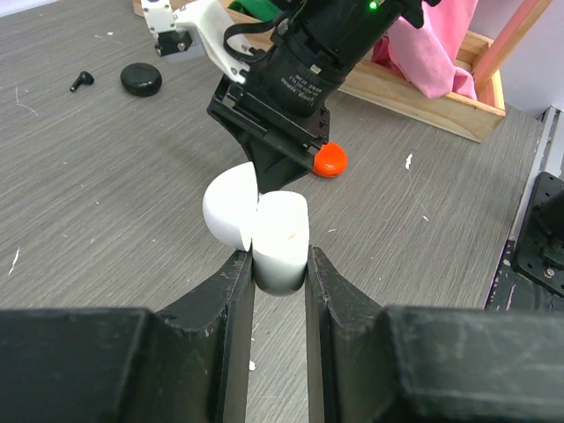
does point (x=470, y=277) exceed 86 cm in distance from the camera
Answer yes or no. no
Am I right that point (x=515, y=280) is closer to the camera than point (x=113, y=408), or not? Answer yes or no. no
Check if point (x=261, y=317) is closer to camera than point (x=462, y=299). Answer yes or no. yes
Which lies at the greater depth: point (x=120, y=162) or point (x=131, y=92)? point (x=131, y=92)
